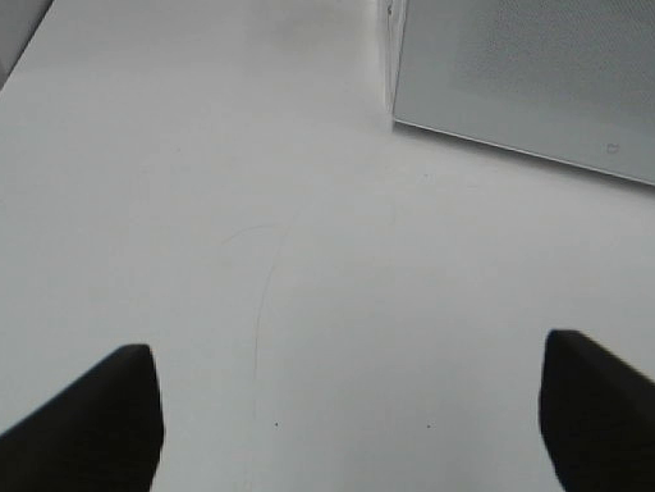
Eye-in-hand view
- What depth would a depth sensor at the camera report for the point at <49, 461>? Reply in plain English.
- Looks like 8.3 cm.
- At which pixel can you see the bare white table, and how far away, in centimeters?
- <264, 150>, 52.9 cm
